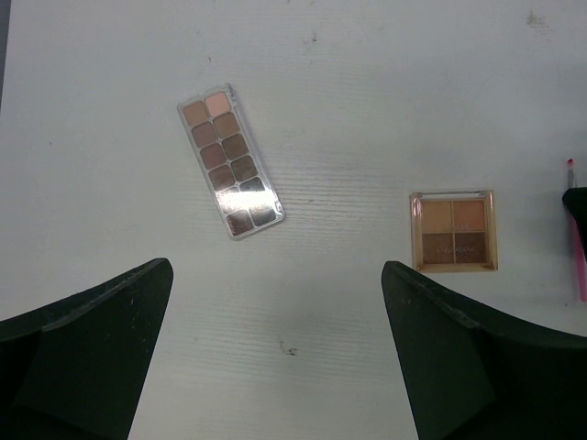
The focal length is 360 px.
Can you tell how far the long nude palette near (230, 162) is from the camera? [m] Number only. 0.311
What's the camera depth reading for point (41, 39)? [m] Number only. 0.330
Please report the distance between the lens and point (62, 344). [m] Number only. 0.079
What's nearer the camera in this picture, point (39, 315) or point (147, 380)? point (39, 315)
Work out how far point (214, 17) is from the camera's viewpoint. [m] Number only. 0.322
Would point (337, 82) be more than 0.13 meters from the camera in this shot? Yes
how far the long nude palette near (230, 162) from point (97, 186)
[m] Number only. 0.123
